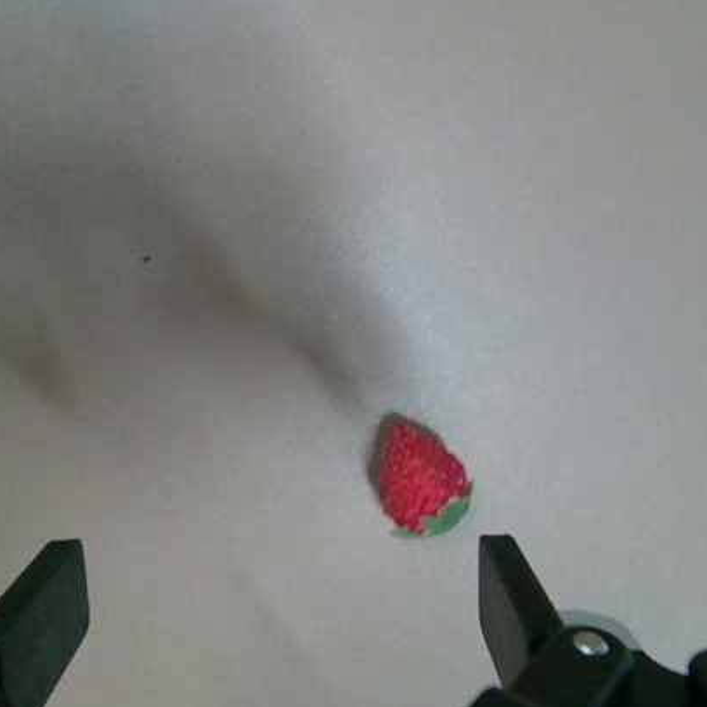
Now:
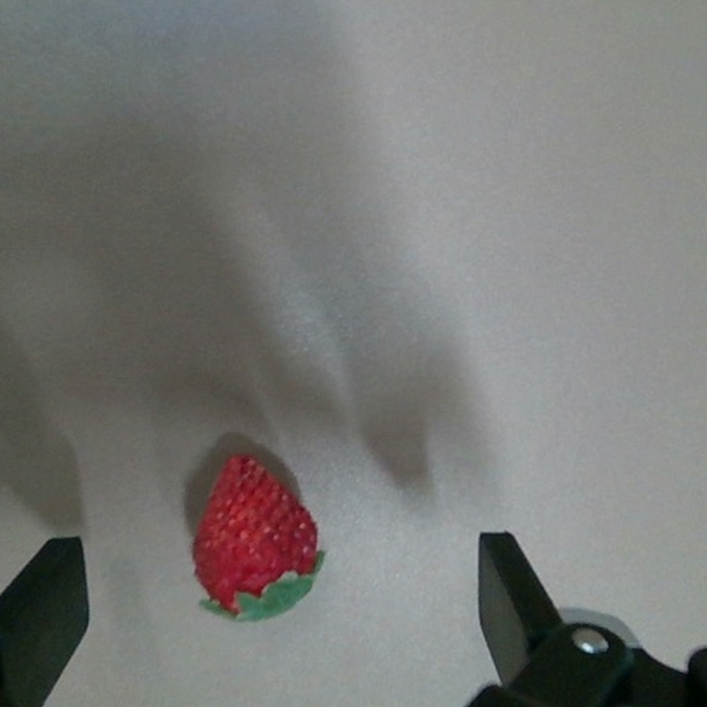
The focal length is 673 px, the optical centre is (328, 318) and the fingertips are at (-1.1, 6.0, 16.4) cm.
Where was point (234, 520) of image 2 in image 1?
[407, 469]
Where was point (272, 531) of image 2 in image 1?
[435, 471]
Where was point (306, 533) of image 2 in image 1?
[457, 470]
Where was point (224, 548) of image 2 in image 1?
[404, 489]
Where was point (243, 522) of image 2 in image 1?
[413, 469]
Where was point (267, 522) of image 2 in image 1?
[430, 466]
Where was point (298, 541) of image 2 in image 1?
[454, 476]
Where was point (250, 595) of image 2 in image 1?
[429, 517]
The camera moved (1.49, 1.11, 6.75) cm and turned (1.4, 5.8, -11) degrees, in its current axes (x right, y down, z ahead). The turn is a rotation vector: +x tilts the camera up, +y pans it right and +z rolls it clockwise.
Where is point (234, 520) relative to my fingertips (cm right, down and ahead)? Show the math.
In image 1: (407, 469)
Lens distortion: small
Without the rotation = (407, 469) rotated by (-1.4, -5.8, 11) degrees = (307, 491)
Shift in x = 307 - 234 = 73 px
Pixels from centre = 307 - 328 = -21 px
Depth = (focal length * move right - pixels from centre * move ahead) / shift = (673 * 1.49 - (-21) * 6.75) / 73 = (1002.77 - (-141.75)) / 73 = 1144.52 / 73 = 15.7 cm
Right of the camera = (x - centre x) * depth / focal length = (234 - 328) * 15.7 / 673 = -2.2 cm
Down from the camera = (y - centre y) * depth / focal length = (520 - 318) * 15.7 / 673 = 4.7 cm
Offset = (right, down, depth) - fingertips = (-2.2, 4.7, 15.7) - (-1.1, 6.0, 16.4) = (-1.1, -1.3, -0.7) cm
Between the fingers? maybe
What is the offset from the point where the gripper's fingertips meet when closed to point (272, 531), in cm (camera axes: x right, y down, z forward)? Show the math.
In image 1: (435, 471)
Lens distortion: small
Without the rotation = (435, 471) rotated by (-1.4, -5.8, 11) degrees = (334, 498)
Shift in x = 334 - 272 = 62 px
Pixels from centre = 334 - 328 = 6 px
Depth = (focal length * move right - pixels from centre * move ahead) / shift = (673 * 1.49 - 6 * 6.75) / 62 = (1002.77 - 40.5) / 62 = 962.27 / 62 = 15.5 cm
Right of the camera = (x - centre x) * depth / focal length = (272 - 328) * 15.5 / 673 = -1.3 cm
Down from the camera = (y - centre y) * depth / focal length = (531 - 318) * 15.5 / 673 = 4.9 cm
Offset = (right, down, depth) - fingertips = (-1.3, 4.9, 15.5) - (-1.1, 6.0, 16.4) = (-0.2, -1.1, -0.9) cm
Between the fingers? maybe
